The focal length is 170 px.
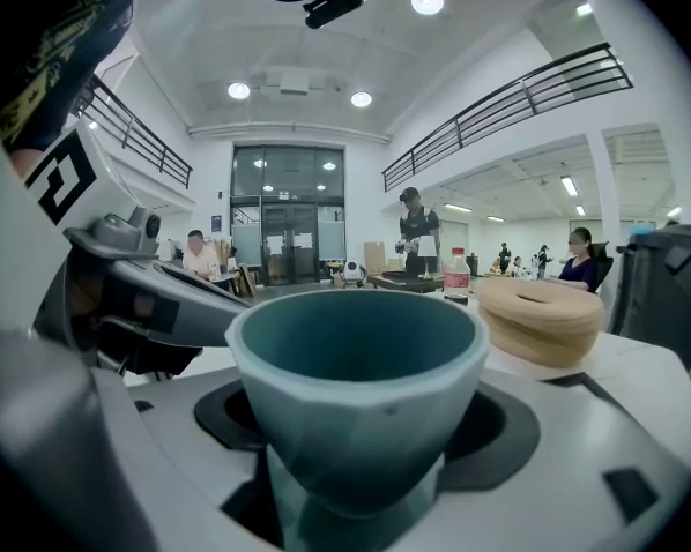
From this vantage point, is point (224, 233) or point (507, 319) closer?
point (507, 319)

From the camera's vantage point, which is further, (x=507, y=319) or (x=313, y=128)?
(x=313, y=128)

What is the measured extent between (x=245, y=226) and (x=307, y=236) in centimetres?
194.2

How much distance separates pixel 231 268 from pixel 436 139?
5.793m

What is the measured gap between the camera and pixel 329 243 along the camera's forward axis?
18.453 feet

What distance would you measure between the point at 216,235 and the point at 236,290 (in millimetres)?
1821

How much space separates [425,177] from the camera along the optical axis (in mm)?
3446

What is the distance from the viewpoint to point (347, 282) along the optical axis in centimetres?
346.9

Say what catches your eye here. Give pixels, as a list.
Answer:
- cup (358, 380)

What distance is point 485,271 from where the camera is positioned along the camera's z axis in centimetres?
555.3

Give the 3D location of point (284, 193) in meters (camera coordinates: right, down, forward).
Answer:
(-1.904, -2.575, 5.071)

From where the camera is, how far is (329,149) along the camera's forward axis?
5.209 meters

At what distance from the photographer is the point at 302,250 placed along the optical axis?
5428mm

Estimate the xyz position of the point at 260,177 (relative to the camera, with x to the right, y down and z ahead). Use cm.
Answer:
(-266.4, -307.5, 480.6)

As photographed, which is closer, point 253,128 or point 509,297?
point 509,297

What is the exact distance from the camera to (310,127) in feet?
14.508

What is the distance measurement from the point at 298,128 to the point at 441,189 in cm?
456.3

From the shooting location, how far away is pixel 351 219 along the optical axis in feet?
17.575
